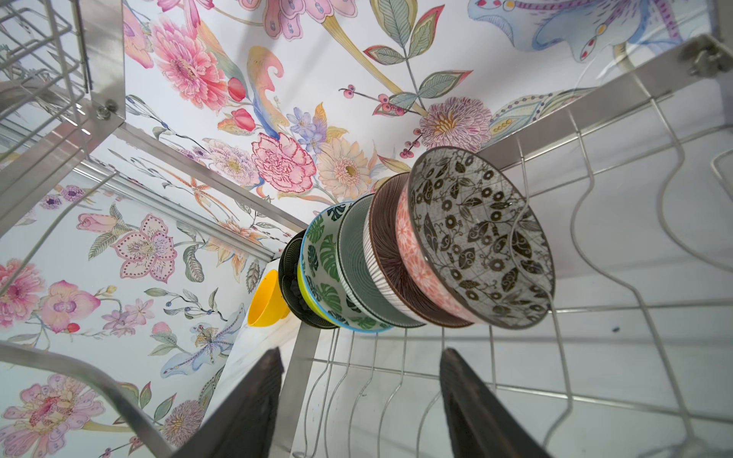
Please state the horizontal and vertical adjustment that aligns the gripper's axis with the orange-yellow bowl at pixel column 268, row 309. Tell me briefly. The gripper should go 16.4 cm left and 27.8 cm down.
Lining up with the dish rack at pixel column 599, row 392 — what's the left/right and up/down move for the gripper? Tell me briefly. Translate 14.4 cm right and 6.6 cm down.
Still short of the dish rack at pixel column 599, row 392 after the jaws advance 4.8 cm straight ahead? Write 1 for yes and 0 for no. 0
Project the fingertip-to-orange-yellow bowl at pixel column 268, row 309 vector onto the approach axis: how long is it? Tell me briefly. Something like 30.1 cm.
